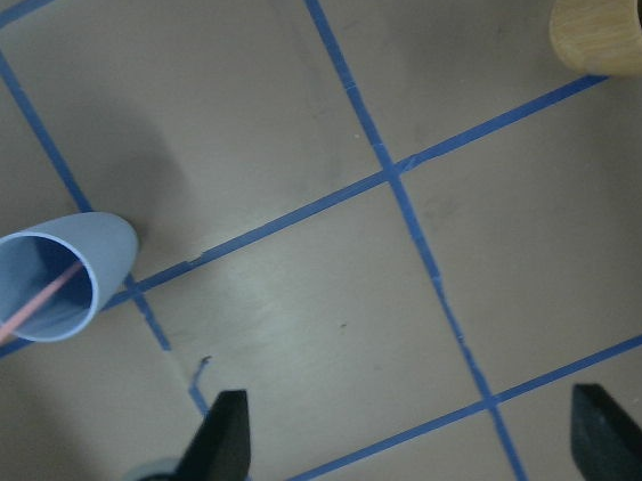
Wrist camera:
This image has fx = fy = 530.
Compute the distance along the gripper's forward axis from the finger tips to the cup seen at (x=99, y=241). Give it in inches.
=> 8.6 inches.
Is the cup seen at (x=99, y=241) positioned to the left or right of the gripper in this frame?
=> Left.
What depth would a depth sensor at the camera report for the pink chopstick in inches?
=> 14.3 inches.
